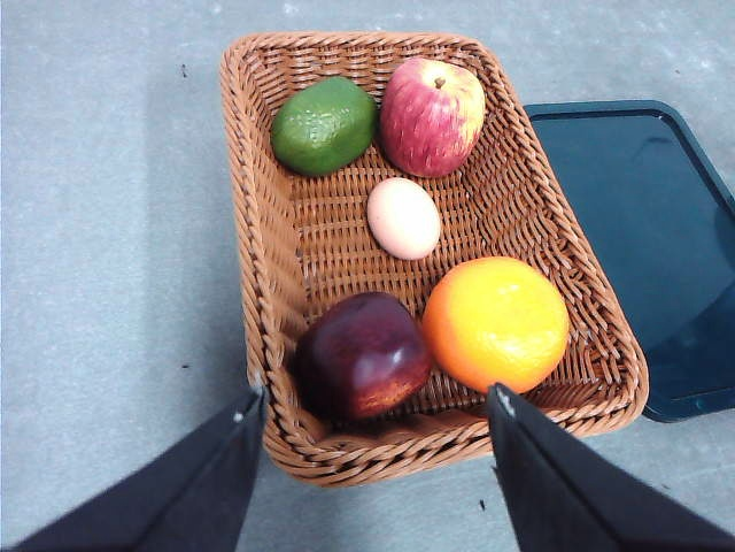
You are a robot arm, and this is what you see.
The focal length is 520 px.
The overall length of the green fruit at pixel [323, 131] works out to 7cm.
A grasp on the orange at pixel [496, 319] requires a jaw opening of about 7cm.
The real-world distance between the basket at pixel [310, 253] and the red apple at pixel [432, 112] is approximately 12cm.
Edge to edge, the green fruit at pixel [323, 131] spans 5cm.
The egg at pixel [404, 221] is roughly 5cm across.
